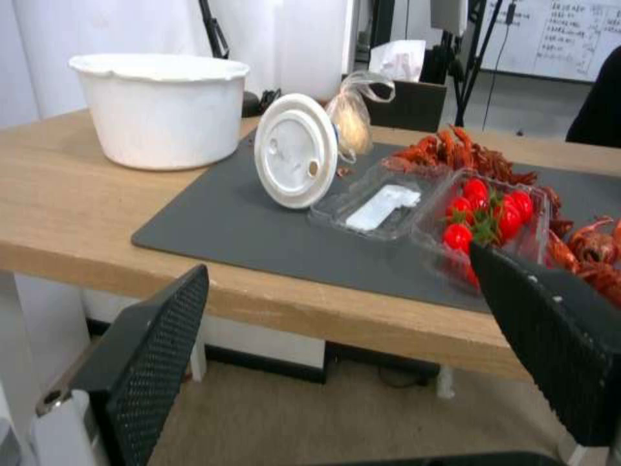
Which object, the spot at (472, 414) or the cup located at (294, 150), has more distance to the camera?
The spot at (472, 414)
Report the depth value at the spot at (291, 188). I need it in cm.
33.2 centimeters
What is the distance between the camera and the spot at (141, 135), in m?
0.384 meters
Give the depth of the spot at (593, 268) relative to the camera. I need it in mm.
248 millimeters
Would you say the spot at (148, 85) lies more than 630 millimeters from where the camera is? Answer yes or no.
No
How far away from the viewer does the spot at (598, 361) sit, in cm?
6.6 centimeters
